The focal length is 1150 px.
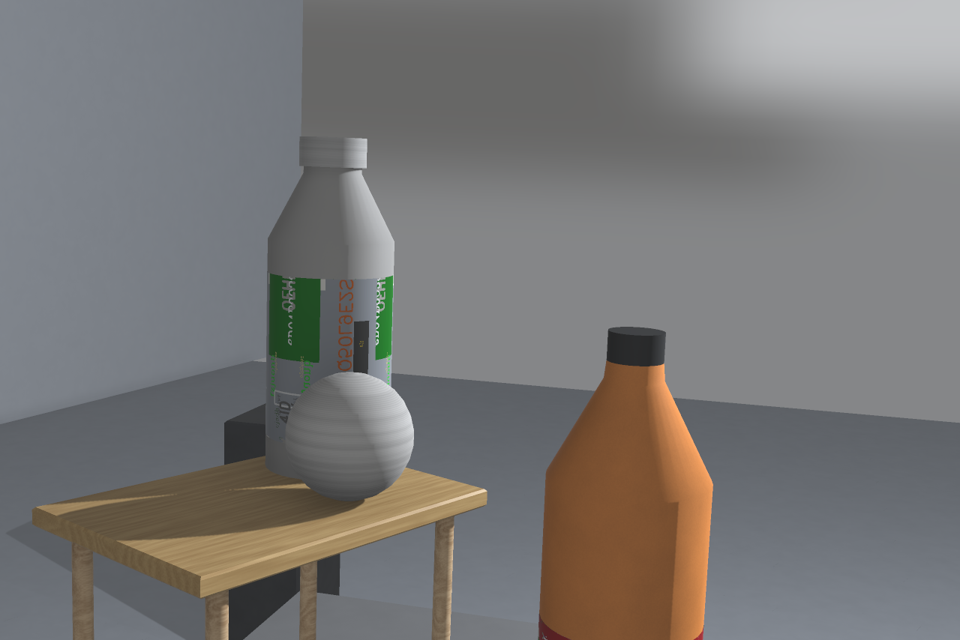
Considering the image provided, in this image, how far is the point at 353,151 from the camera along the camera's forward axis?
0.502 metres

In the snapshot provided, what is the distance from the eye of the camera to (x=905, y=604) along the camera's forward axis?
278.7 centimetres

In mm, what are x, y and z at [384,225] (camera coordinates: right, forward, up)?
(-43, 513, 42)

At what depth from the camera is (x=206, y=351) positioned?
5325mm

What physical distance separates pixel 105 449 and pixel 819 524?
235.4cm

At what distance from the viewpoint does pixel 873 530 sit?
3355 millimetres

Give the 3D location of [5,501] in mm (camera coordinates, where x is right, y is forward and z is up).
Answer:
(-1372, 3321, -526)

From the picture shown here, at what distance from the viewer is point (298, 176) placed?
5.901 meters

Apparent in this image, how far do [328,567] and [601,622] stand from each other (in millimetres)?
1937

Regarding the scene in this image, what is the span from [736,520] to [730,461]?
27.51 inches

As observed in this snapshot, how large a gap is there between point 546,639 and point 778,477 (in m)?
3.454

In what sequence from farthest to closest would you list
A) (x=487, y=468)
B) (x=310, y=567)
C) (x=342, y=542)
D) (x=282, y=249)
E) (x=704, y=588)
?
1. (x=487, y=468)
2. (x=704, y=588)
3. (x=310, y=567)
4. (x=282, y=249)
5. (x=342, y=542)

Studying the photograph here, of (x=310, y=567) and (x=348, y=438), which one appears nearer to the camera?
(x=348, y=438)

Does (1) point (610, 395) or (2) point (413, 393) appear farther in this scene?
(2) point (413, 393)

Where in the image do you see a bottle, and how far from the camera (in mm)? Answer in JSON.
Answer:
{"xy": [626, 509], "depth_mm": 567}

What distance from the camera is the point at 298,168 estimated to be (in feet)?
19.340

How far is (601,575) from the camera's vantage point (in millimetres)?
574

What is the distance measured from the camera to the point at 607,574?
22.57 inches
